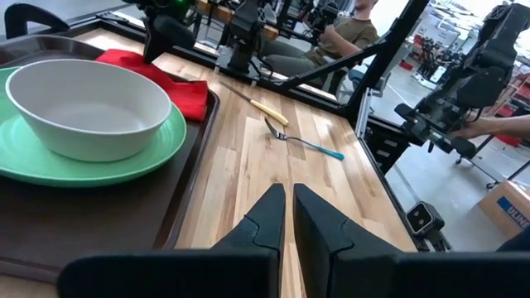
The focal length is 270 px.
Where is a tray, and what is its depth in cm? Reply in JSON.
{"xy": [63, 223], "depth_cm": 26.1}
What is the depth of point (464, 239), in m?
2.19
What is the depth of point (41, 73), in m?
0.33
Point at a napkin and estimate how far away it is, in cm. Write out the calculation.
Pixel: (186, 92)
Opposite edges: (118, 49), (205, 106)
Size in pixels = sqrt((205 - 118)^2 + (106 - 49)^2) = 104 px
True size: about 19.9 cm
Distance from the camera = focal length * true size / size in pixels = 270 * 19.9 / 104 = 51.7 cm
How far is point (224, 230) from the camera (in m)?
0.33
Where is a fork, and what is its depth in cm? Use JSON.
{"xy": [280, 136], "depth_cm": 57.6}
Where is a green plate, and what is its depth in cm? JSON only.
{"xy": [34, 165], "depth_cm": 28.9}
